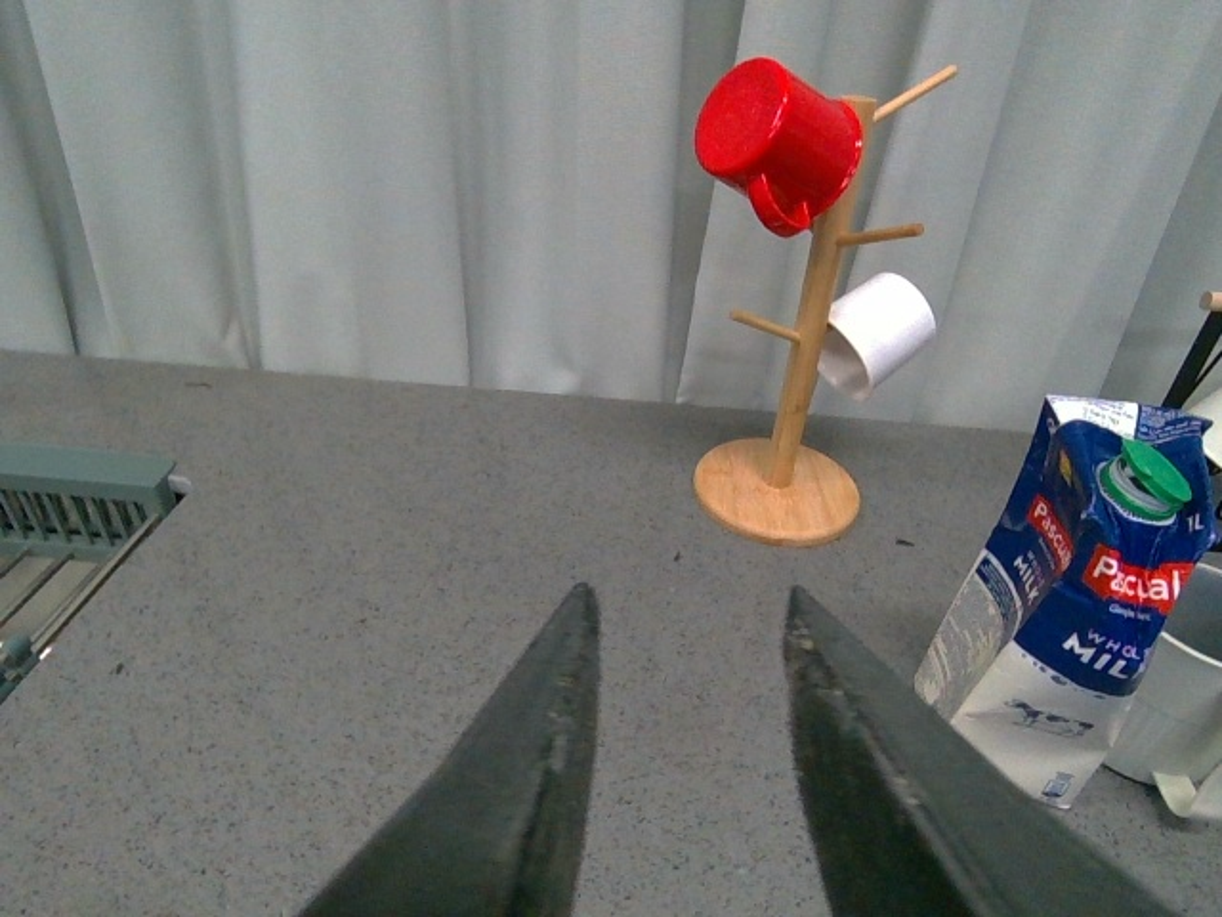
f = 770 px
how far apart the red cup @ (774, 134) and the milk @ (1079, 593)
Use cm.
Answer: Straight line: 26.4 centimeters.
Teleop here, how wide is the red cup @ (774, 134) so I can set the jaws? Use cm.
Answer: I'd estimate 6.7 centimeters.
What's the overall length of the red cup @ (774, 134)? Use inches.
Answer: That's around 3.7 inches.
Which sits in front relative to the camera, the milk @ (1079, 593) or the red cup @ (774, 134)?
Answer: The milk is nearer.
